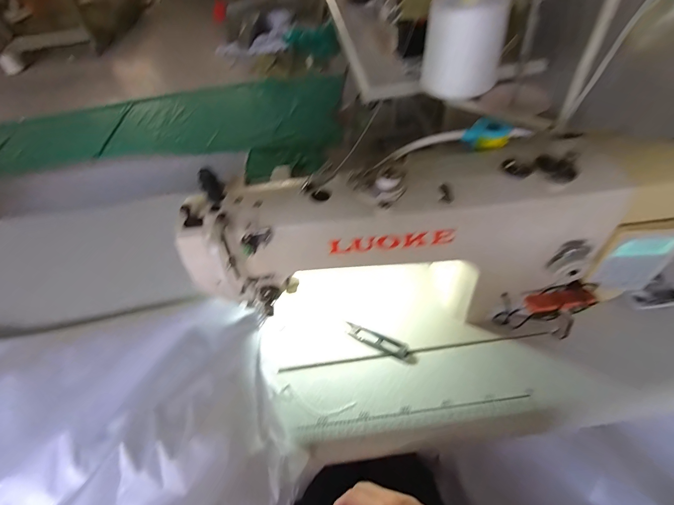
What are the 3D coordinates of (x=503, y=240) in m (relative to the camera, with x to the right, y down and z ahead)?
(0.175, -0.012, 0.364)

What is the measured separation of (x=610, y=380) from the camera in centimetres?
44.4

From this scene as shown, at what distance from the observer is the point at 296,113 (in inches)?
100.01

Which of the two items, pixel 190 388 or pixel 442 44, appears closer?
pixel 190 388

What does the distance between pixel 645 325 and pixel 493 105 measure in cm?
48.3

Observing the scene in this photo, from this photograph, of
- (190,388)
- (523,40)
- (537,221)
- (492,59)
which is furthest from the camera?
(523,40)

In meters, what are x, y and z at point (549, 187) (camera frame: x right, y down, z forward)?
(0.204, -0.062, 0.333)

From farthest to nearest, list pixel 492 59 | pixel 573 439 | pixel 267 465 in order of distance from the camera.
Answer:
pixel 492 59, pixel 573 439, pixel 267 465

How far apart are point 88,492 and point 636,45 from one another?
94.2cm

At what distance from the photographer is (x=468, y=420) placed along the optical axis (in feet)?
1.346

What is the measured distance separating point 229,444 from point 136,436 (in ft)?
0.384

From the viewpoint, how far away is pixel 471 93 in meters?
0.712

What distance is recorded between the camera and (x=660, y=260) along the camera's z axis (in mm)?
389

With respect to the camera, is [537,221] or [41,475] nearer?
[537,221]

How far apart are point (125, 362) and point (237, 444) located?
20.9 cm

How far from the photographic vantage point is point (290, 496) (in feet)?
1.340

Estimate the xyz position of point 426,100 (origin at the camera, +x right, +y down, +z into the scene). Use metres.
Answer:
(0.483, -0.821, 1.872)

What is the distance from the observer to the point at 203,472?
391mm

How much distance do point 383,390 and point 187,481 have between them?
0.247m

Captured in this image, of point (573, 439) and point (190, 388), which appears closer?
point (190, 388)

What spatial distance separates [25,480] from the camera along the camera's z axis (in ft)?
1.319

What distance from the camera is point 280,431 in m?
0.402

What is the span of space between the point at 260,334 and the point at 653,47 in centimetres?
73.2
